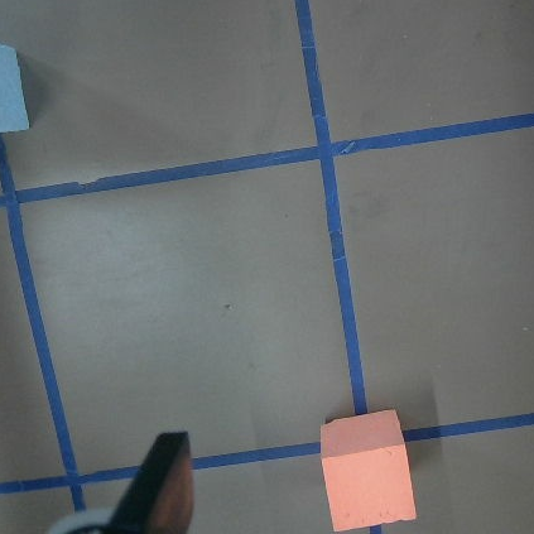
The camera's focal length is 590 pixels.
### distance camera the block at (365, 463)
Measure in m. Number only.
0.407

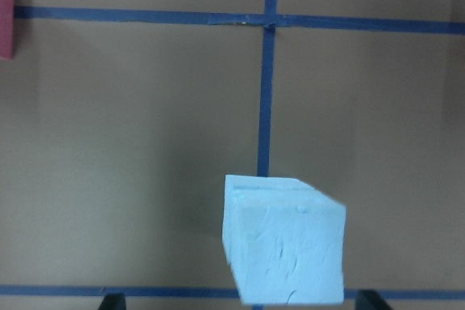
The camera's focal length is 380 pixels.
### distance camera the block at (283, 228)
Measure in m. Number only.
0.218

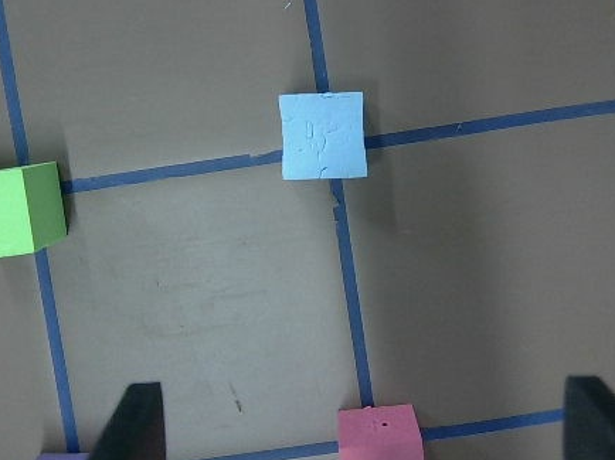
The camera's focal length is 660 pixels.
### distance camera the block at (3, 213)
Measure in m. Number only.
0.459

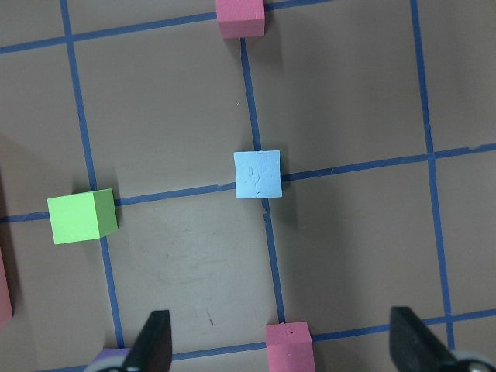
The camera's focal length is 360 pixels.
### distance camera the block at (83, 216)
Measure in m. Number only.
0.458

